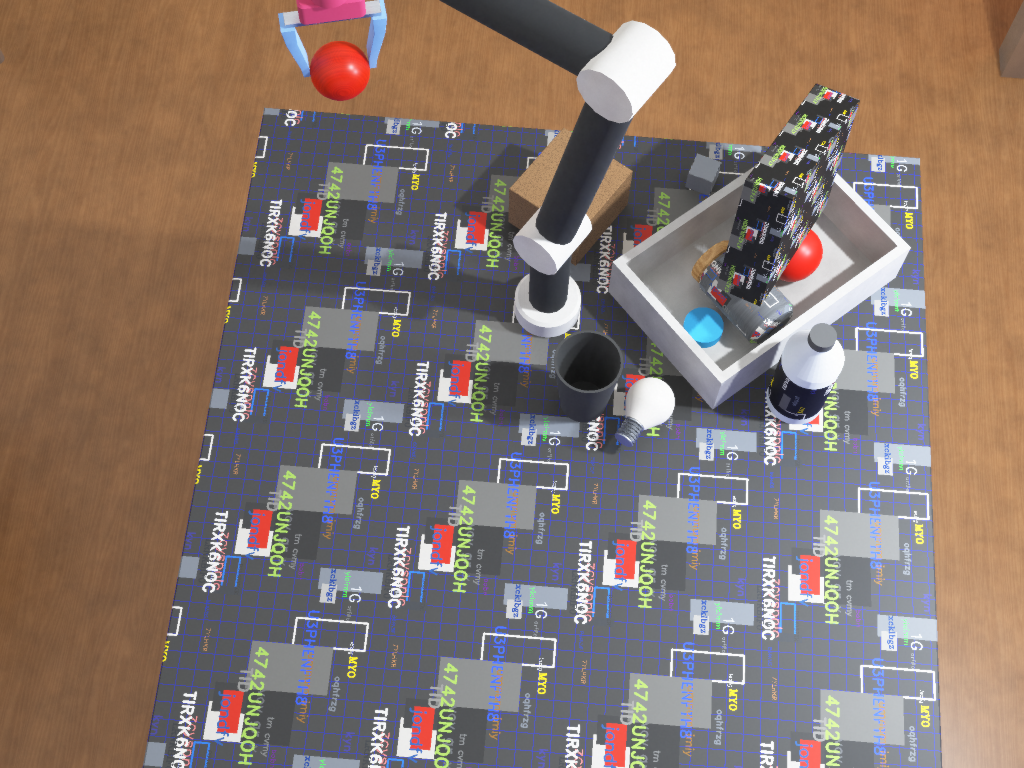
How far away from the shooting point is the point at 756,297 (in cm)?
169.0

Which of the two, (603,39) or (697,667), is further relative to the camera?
(697,667)

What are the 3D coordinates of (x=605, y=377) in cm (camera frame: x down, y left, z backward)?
(-0.8, -11.0, -174.8)

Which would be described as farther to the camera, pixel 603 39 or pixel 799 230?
pixel 799 230

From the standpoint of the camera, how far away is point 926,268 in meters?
2.81

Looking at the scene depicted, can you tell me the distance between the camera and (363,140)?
6.323 ft

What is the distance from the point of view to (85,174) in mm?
2875

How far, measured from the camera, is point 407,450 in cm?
174.8

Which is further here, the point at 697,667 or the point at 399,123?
the point at 399,123

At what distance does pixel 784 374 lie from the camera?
5.530ft

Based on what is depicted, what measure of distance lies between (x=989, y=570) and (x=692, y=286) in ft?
3.41

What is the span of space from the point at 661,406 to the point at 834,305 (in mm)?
246

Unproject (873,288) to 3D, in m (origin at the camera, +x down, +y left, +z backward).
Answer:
(-0.117, -0.445, -1.823)

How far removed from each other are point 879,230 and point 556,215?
0.46 metres

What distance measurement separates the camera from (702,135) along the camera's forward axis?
9.612 ft

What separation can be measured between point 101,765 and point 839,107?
157.0cm

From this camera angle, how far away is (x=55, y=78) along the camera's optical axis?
9.736 feet

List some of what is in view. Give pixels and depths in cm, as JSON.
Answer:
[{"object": "box", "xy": [786, 194], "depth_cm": 158.3}, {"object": "cap", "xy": [704, 326], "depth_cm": 180.0}]
